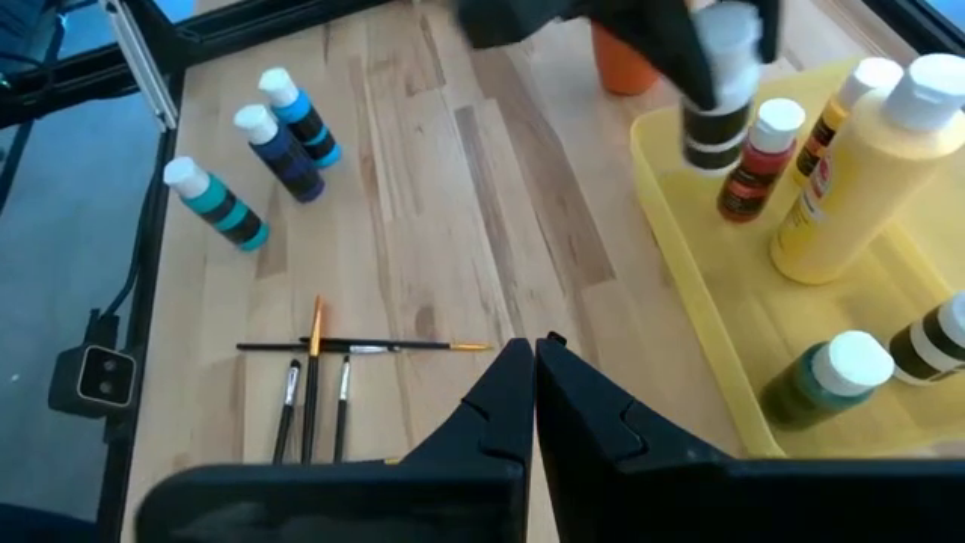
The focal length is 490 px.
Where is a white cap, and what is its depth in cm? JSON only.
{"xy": [852, 362], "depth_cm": 22.5}
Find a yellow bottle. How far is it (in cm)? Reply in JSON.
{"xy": [876, 74], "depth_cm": 29.8}
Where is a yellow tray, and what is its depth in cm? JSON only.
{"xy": [762, 315], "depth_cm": 34.3}
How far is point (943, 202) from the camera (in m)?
0.356
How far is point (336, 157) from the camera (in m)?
0.490
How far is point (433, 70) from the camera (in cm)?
53.1
